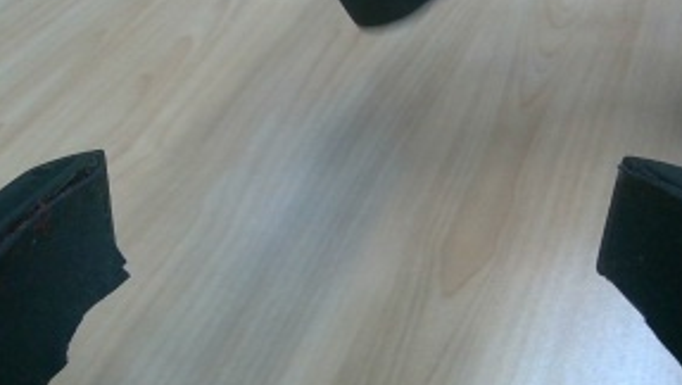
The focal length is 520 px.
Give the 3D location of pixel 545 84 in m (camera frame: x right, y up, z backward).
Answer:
(0.120, 0.064, -0.307)

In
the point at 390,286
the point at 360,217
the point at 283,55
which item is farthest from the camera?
the point at 283,55

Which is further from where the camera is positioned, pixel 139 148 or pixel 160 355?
pixel 139 148

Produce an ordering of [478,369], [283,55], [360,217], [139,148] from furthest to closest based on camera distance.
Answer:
[283,55] > [139,148] > [360,217] > [478,369]

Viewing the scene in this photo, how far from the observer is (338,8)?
1.170 feet

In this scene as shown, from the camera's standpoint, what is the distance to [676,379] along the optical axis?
215 millimetres

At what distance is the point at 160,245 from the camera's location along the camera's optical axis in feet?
0.83

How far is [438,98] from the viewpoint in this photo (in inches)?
11.94

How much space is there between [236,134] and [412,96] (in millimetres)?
106

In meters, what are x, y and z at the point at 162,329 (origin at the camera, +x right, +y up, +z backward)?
(-0.080, -0.061, -0.230)

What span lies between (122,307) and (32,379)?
7.06 inches

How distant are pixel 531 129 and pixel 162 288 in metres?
0.21

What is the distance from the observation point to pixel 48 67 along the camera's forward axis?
1.093ft

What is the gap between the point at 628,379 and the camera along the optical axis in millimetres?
215

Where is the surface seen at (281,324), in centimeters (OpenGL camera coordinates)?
(-2.7, -5.8, -23.0)

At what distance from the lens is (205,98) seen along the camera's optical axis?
1.018 feet

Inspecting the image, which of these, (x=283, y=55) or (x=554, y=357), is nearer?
(x=554, y=357)

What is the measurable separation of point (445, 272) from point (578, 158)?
100 millimetres

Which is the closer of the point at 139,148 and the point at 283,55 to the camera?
the point at 139,148

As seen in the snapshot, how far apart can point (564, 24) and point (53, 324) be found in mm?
347

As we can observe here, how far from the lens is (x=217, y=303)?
237mm

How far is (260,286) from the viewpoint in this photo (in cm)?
24.1

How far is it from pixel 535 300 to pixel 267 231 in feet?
0.42
